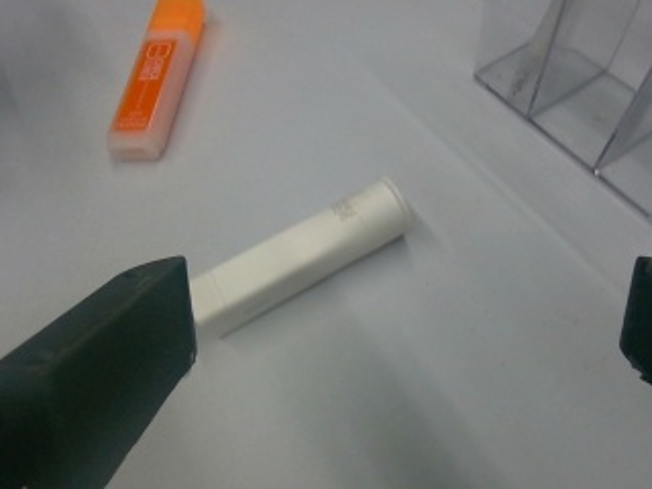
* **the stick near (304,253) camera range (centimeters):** 17
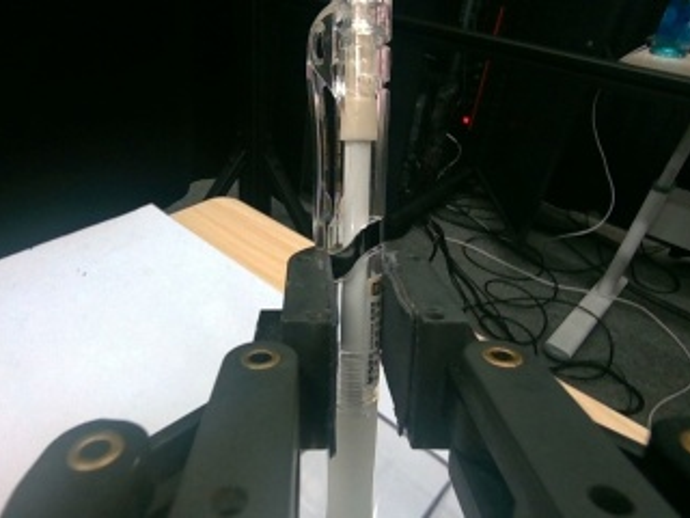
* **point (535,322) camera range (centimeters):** 142
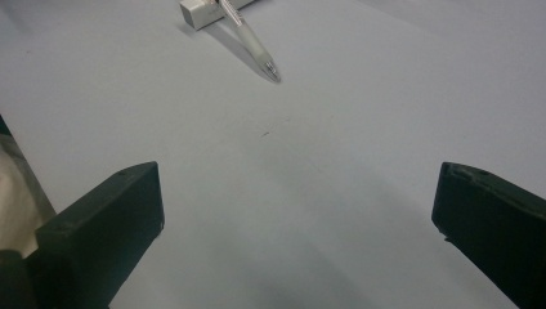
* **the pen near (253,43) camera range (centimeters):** 23
